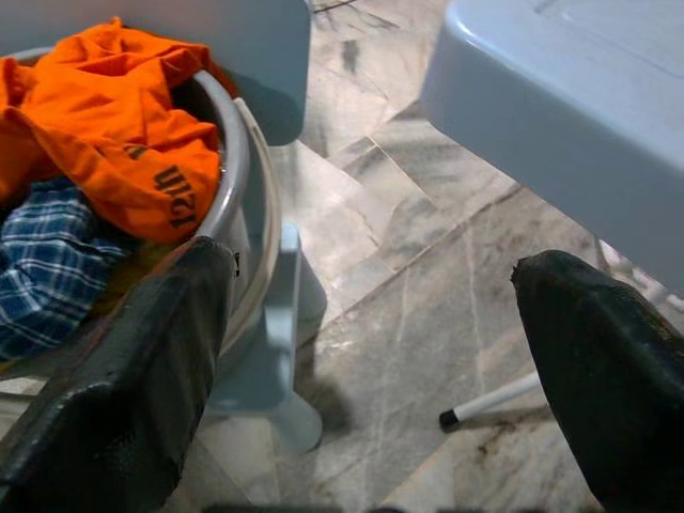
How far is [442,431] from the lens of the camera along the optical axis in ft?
2.625

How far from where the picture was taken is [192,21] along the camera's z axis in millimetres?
411

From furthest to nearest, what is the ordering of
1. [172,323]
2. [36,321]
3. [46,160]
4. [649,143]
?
1. [46,160]
2. [36,321]
3. [649,143]
4. [172,323]

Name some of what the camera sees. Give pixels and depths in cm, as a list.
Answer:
- white rod [492,401]: 76.3 cm

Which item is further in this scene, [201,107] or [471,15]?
[201,107]

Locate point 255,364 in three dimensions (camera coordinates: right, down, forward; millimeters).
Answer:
(-116, 149, 579)

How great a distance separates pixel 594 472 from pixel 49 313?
262 mm

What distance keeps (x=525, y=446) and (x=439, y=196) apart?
0.567 m

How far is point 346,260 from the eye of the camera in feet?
3.192

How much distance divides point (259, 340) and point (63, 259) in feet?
1.215

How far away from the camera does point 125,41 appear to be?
1.250 feet

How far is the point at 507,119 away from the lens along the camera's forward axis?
0.162 m

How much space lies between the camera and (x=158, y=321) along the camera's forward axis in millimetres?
63

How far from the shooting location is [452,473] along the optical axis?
30.20 inches

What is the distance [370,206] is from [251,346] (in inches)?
21.48

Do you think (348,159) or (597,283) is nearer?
(597,283)

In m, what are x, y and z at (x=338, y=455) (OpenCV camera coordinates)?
(-0.007, 0.368, 0.786)

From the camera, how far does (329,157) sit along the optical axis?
1119 millimetres
